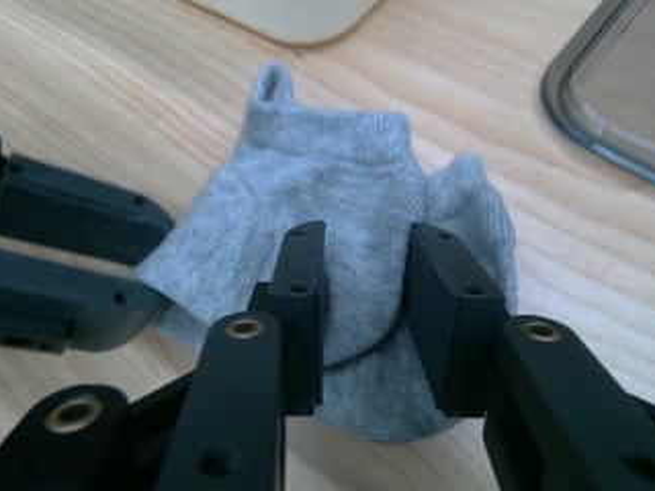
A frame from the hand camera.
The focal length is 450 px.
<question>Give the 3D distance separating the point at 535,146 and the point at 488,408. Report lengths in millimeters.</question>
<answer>106</answer>
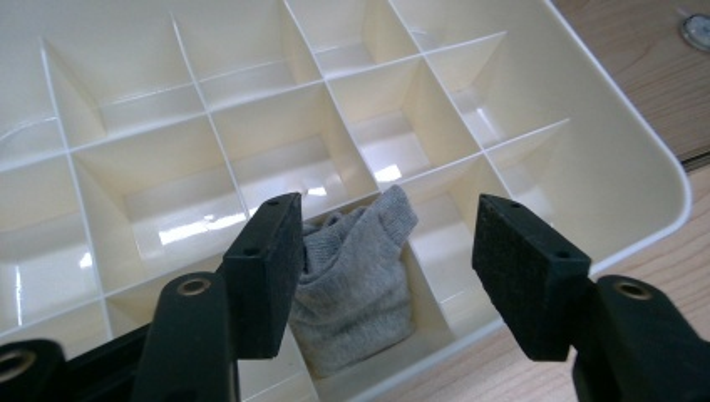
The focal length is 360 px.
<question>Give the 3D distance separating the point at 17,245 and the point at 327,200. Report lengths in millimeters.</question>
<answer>150</answer>
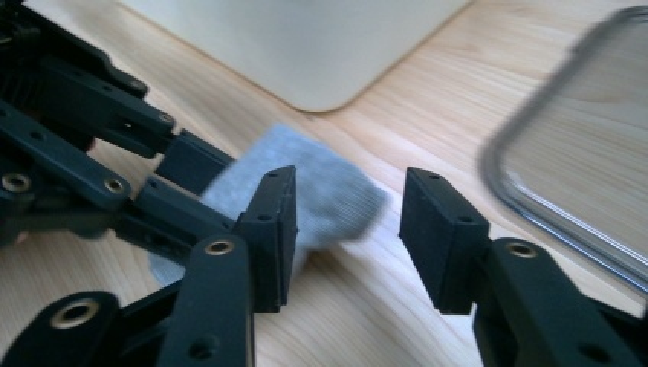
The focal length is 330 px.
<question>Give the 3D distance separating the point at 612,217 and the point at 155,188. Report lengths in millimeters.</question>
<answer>182</answer>
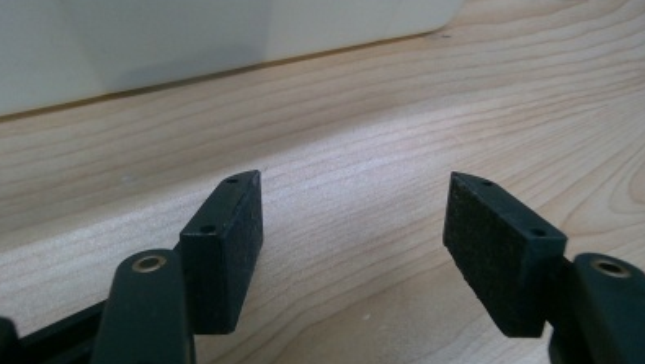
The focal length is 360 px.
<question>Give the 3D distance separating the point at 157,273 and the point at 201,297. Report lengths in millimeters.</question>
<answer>11</answer>
